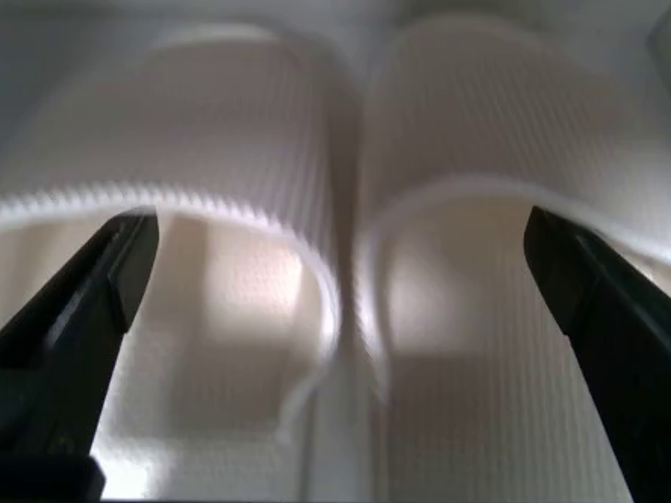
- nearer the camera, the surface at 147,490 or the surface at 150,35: the surface at 147,490
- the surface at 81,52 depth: 18.4 centimetres
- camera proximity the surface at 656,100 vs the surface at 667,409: the surface at 667,409
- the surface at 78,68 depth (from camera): 18.2 centimetres
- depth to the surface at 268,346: 14.2 centimetres
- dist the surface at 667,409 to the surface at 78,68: 20.6 centimetres
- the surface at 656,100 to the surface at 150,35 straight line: 19.0 centimetres
